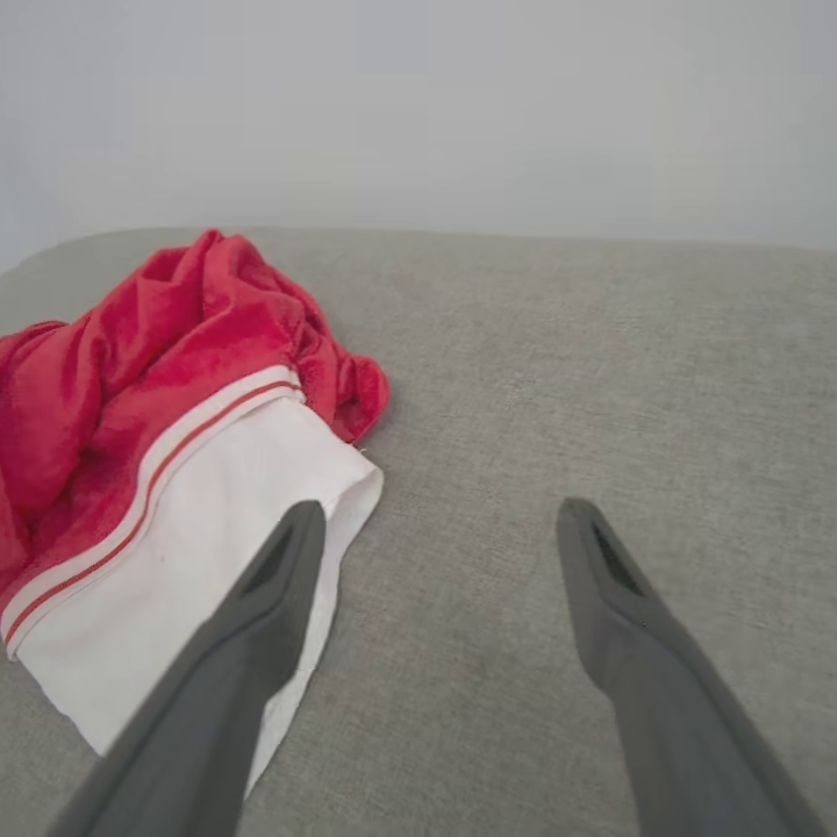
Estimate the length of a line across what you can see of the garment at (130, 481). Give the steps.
Real span ≈ 19.0 cm
Edges: (11, 654), (277, 271)
Apparent span = √((277 - 11)² + (654 - 271)²) = 466 px
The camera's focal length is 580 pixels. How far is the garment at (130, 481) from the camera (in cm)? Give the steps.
Depth = focal length · real span / apparent span = 580 · 19.0 / 466 = 23.6 cm
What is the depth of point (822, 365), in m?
0.224
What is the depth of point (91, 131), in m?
0.606
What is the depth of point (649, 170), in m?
0.407
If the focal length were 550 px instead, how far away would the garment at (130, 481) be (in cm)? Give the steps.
Depth = focal length · real span / apparent span = 550 · 19.0 / 466 = 22.4 cm
